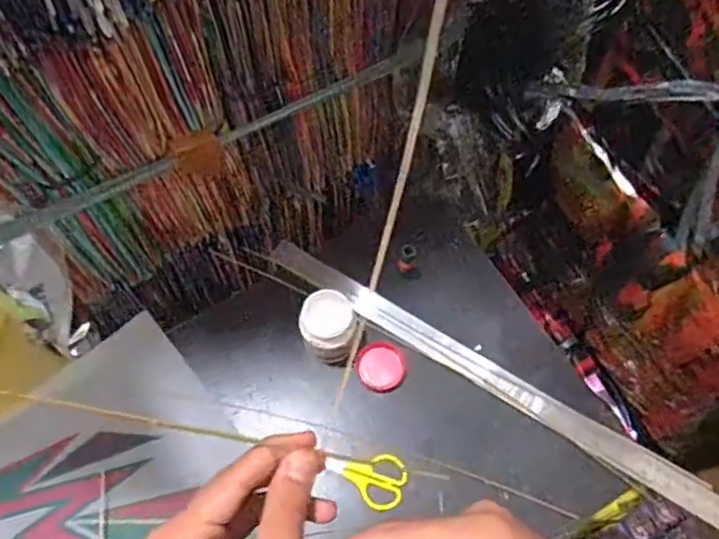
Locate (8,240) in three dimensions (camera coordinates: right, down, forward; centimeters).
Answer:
(-34.4, -2.8, 59.9)

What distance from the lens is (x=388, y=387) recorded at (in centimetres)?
66.6

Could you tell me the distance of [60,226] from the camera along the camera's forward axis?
2.049 ft

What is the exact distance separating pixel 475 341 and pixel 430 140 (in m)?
0.280

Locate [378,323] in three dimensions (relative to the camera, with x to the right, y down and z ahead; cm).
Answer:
(2.0, 6.0, 68.5)

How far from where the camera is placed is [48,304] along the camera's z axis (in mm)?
688

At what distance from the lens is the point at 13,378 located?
3.883 ft

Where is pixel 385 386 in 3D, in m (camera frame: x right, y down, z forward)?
(0.028, 0.127, 0.666)

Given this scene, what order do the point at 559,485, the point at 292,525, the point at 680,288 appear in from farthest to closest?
1. the point at 680,288
2. the point at 559,485
3. the point at 292,525

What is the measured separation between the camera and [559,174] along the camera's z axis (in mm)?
845

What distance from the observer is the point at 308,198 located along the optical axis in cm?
81.6

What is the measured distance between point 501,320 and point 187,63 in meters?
0.419

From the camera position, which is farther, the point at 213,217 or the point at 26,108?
the point at 213,217

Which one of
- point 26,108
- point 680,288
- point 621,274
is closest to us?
point 26,108

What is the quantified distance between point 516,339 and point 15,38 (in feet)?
1.791

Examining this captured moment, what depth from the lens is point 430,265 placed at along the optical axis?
2.360ft

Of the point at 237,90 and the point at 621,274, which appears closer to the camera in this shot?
the point at 237,90

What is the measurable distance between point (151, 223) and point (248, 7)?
0.280 m

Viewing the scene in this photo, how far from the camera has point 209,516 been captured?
0.969ft

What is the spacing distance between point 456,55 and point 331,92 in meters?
0.188

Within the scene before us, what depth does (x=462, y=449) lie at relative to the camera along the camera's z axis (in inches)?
25.71

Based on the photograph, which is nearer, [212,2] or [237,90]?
[212,2]

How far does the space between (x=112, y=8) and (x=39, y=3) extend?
5.0 cm
